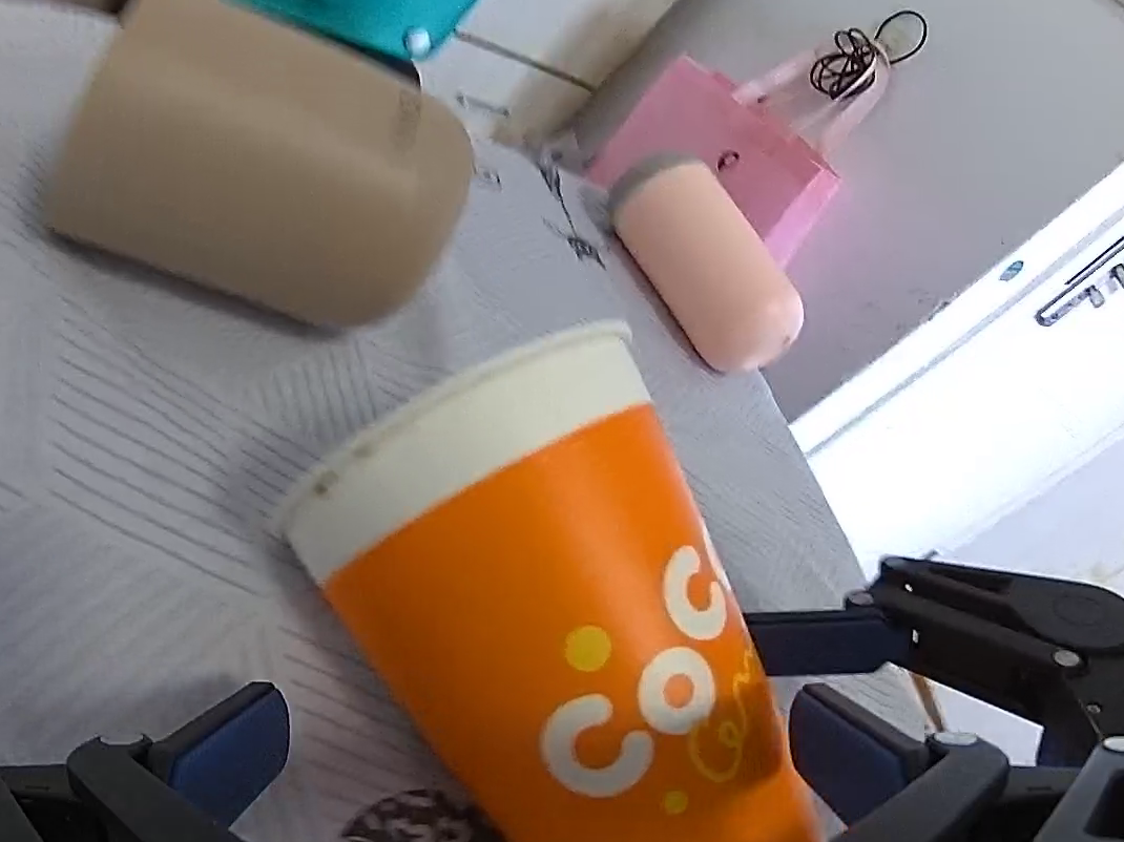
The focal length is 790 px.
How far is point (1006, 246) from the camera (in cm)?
70.9
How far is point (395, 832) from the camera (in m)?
0.16
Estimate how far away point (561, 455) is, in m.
0.13
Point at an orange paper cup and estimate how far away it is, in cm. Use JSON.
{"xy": [512, 548], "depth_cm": 13.2}
